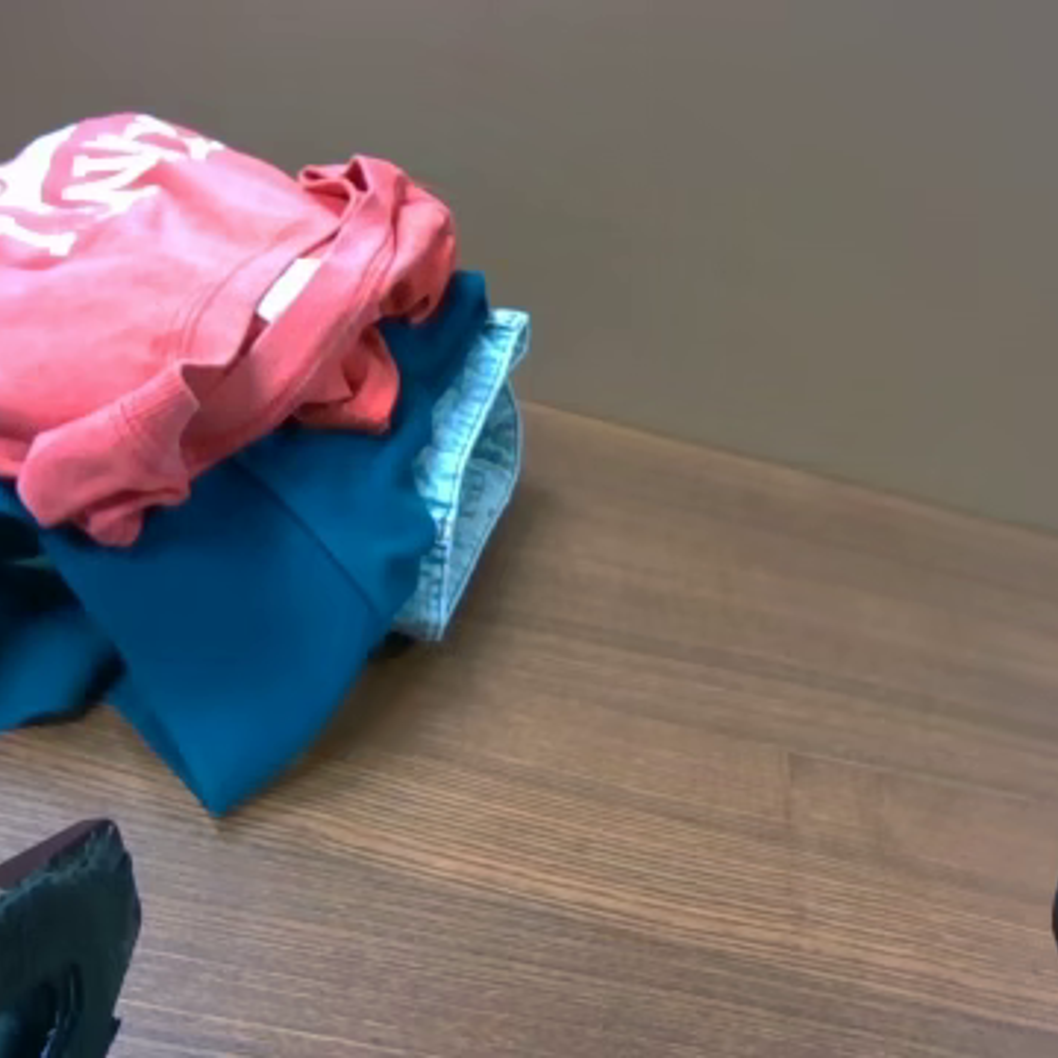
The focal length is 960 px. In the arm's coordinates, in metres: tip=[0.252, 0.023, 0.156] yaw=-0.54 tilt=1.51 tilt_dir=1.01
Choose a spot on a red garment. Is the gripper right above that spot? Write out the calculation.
Red garment: at (83, 321)
Where the gripper would land: below the picture
Error right in the picture: about -0.146 m
Error up in the picture: about 0.209 m
Picture right, in the arm's axes = (cos(yaw), sin(yaw)) = (cos(-0.54), sin(-0.54)) = (0.858, -0.514)
Picture up, in the arm's axes = (-sin(yaw), cos(yaw)) = (0.514, 0.858)
Move = error right * picture right + error up * picture up = -0.146 * (0.858, -0.514) + 0.209 * (0.514, 0.858) = (-0.018, 0.254) m
Goal = tip + move = (0.252, 0.023) + (-0.018, 0.254) = (0.234, 0.277) m
Length of the move = sqrt((-0.018)^2 + 0.254^2) = 0.255 m
Lined up (within 0.02 m)? 0.255 >= 0.02, so no
